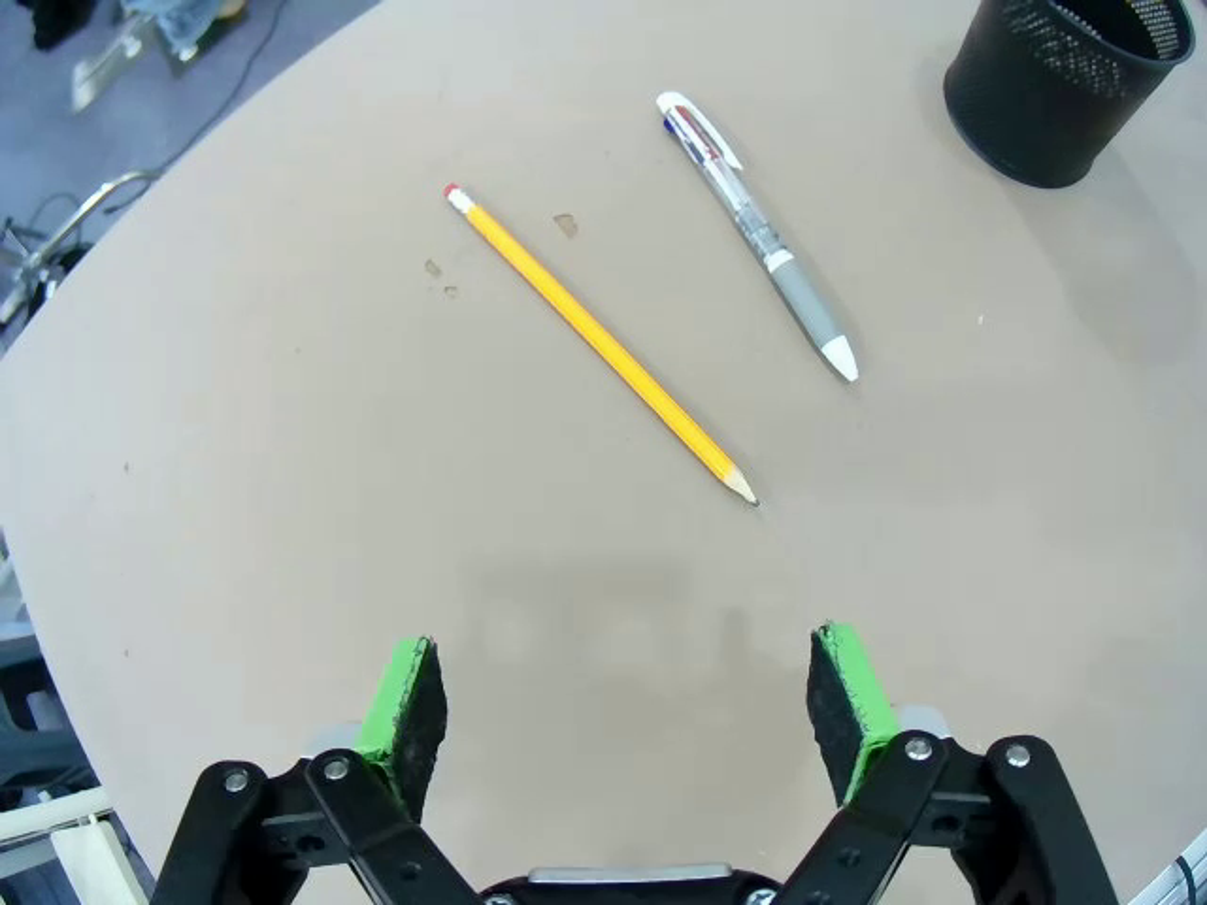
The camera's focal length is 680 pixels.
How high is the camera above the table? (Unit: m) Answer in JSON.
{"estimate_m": 0.25}

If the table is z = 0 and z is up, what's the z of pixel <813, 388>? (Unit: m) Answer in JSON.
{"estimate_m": 0.00}

